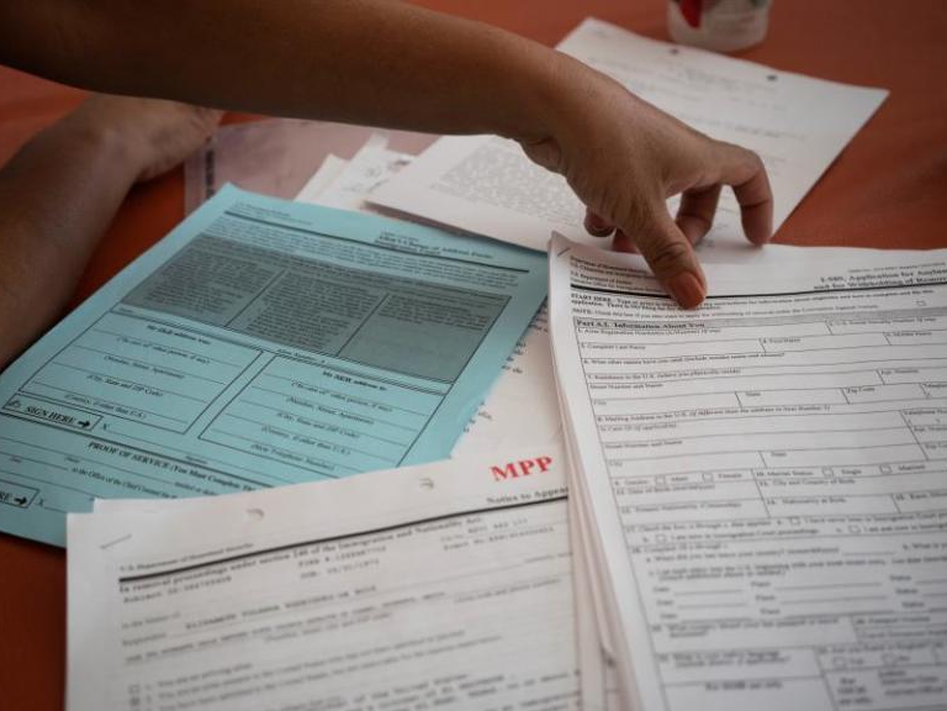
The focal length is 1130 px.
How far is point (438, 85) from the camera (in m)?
0.47
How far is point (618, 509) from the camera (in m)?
0.39
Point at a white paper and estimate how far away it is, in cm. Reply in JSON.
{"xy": [668, 85], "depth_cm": 61.1}
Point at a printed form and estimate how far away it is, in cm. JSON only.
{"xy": [243, 365], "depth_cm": 45.6}
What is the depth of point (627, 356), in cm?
43.8
